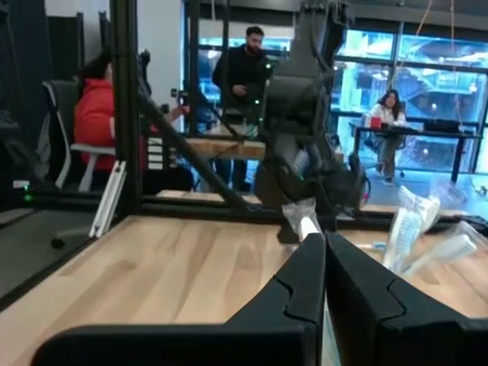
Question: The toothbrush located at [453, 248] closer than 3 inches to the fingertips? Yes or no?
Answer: no

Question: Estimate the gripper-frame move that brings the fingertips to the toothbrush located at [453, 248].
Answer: 4.3 inches to the right, 3.2 inches down, 5.6 inches forward

